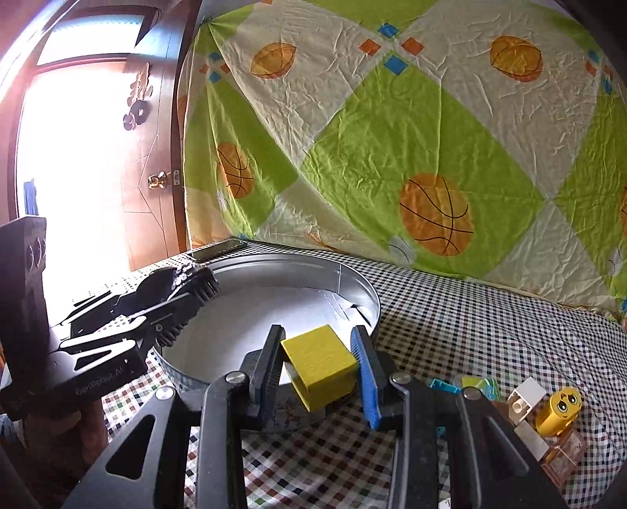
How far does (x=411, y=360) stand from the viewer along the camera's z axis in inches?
10.01

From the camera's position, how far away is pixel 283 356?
100mm

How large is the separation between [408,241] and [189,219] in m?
0.66

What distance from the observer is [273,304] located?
13.92 inches

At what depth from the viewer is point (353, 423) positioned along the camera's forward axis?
18.1 cm

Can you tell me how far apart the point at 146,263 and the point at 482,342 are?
1.34m

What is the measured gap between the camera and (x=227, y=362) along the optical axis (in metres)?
0.24

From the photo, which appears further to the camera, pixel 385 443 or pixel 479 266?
pixel 479 266

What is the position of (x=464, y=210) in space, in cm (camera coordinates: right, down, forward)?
(27.8, -11.1, 38.2)

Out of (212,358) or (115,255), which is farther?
(115,255)

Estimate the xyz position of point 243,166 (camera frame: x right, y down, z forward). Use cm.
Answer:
(-19.4, -27.5, 58.3)

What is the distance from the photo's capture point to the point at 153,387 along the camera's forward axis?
19.2 cm

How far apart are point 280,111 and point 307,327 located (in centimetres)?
48.4

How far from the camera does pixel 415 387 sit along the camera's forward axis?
66 millimetres

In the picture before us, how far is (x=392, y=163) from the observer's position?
0.41 meters

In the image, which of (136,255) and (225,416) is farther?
(136,255)

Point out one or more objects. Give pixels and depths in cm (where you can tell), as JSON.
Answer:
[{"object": "white block", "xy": [525, 396]}, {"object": "yellow block", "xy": [319, 366], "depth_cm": 9.2}, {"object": "yellow face cylinder", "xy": [558, 407]}]

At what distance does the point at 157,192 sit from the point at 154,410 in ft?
3.19
